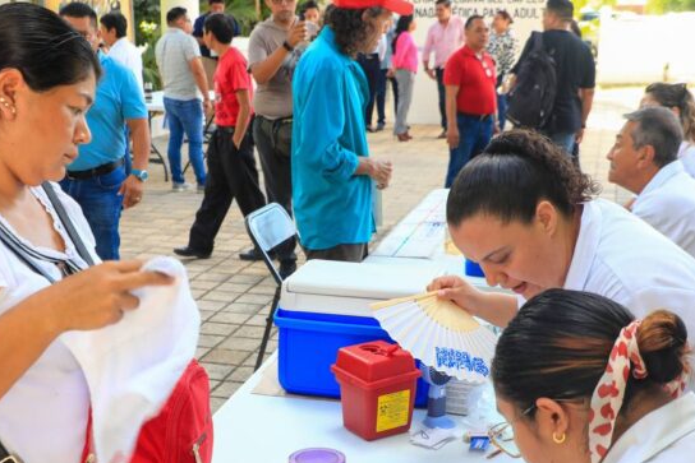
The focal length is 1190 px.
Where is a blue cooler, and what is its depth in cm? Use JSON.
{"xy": [336, 318], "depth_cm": 226.1}
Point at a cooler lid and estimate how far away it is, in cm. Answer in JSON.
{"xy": [359, 279], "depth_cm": 227.5}
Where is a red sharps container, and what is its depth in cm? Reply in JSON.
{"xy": [376, 388], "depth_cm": 207.0}
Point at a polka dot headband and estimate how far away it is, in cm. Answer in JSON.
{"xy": [616, 390], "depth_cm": 147.4}
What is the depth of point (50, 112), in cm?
160.0
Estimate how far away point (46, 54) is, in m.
1.578
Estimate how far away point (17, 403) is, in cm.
157.1
